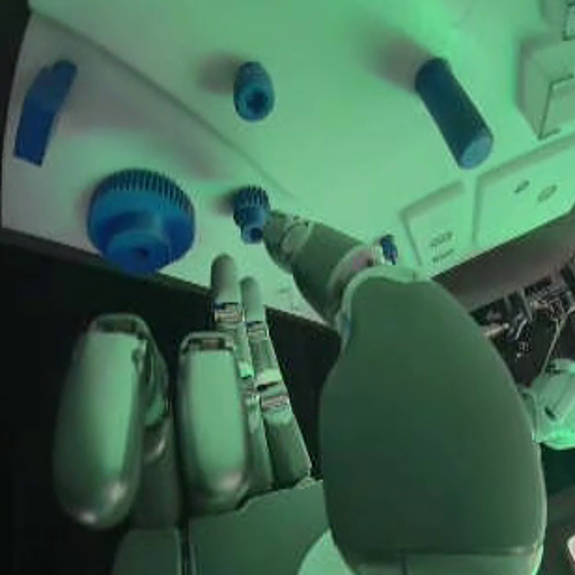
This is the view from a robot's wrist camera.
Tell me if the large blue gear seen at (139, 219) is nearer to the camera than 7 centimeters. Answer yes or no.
no
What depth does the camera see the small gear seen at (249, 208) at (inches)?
That's 5.2 inches.
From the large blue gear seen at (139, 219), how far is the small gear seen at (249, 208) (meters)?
Close to 0.057 meters.
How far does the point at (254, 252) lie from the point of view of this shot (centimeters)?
The camera is 19.1 centimeters from the point at (254, 252).
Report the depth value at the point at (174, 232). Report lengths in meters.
Close to 0.137 meters.
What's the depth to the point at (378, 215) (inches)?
That's 7.1 inches.
